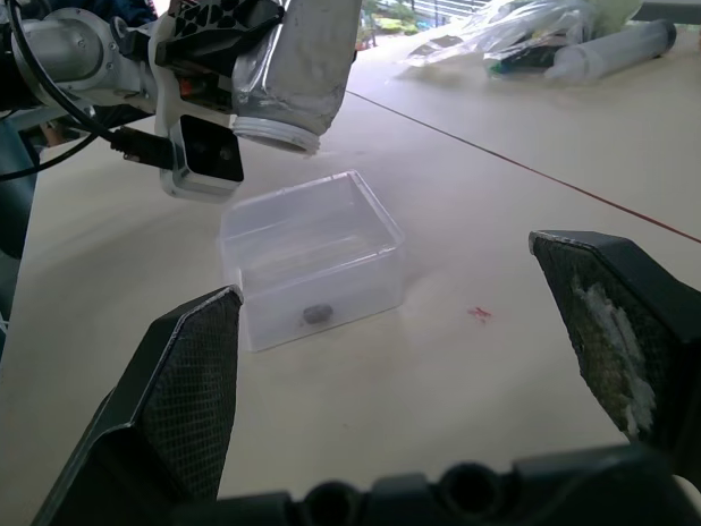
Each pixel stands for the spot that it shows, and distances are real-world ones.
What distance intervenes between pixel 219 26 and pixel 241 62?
20mm

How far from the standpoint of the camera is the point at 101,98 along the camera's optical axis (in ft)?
0.995

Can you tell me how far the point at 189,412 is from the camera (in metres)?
0.071

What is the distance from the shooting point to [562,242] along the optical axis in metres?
0.089

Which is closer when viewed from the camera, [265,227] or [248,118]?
[248,118]

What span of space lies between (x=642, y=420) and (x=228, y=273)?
24.9cm

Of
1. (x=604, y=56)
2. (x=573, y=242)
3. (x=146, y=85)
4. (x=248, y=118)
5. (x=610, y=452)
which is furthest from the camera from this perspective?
(x=604, y=56)

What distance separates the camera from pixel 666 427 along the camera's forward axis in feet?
0.204

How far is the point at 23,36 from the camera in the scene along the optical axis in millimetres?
256

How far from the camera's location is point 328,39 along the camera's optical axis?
21.0 centimetres

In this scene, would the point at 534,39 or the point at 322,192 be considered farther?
the point at 534,39

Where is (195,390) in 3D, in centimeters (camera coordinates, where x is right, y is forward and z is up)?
(-2.6, 7.3, -2.1)

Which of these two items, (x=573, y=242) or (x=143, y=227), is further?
(x=143, y=227)

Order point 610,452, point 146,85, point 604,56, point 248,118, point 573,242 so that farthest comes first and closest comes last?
point 604,56, point 146,85, point 248,118, point 573,242, point 610,452

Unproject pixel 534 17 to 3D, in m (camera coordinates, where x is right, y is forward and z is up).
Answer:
(0.222, 0.532, 0.296)

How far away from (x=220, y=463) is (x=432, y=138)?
0.415 m

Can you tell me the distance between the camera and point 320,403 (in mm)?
207

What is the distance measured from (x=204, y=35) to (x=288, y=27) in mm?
50

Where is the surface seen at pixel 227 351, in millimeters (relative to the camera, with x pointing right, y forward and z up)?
(-25, 91, -18)

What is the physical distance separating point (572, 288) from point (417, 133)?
403mm

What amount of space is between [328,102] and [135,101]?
17.3 centimetres

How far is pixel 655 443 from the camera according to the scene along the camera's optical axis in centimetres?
6.4

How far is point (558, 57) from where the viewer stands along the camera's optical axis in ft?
1.593
